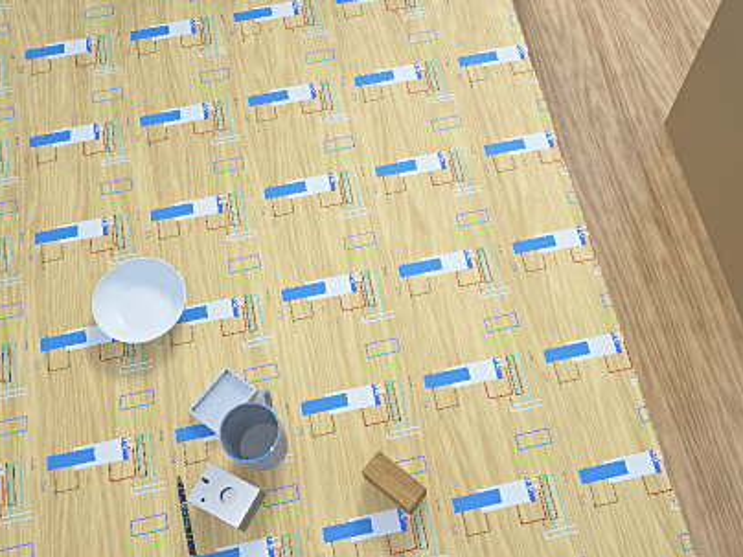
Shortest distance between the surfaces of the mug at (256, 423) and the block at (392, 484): 108 mm
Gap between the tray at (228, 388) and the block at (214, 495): 43 mm
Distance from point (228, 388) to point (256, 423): 68 mm
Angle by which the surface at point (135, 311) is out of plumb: 90°
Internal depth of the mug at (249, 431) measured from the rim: 87 mm
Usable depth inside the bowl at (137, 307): 29 mm
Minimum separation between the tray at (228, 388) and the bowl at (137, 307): 95 mm
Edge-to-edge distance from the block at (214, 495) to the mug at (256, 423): 17 mm
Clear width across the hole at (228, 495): 22 mm
